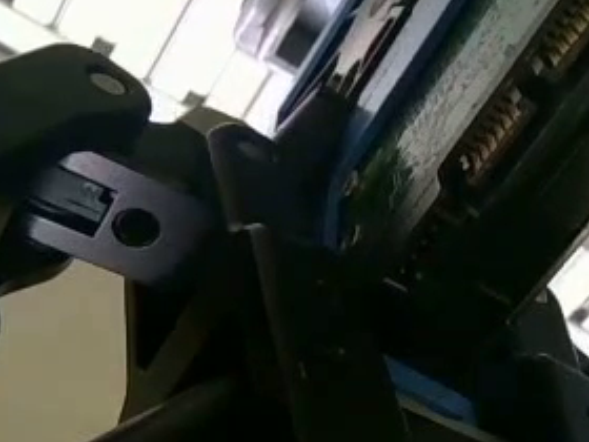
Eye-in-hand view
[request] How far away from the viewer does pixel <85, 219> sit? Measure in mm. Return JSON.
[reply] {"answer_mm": 108}
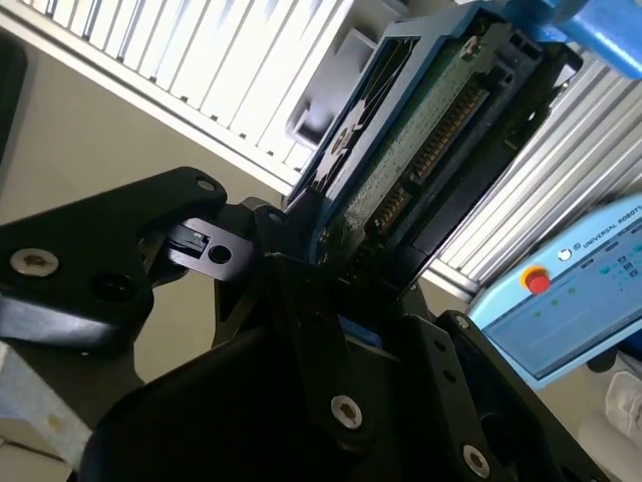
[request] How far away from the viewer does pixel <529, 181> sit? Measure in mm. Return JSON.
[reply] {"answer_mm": 515}
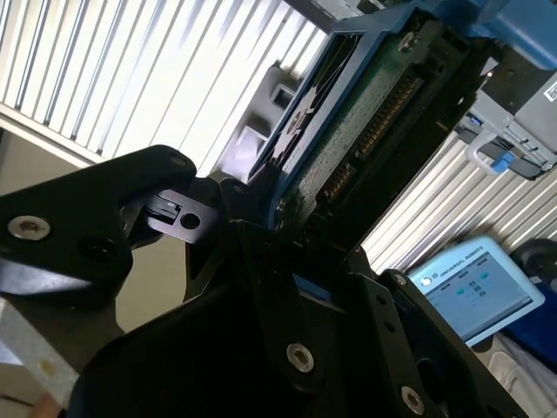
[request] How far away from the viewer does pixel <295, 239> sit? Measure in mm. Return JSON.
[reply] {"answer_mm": 115}
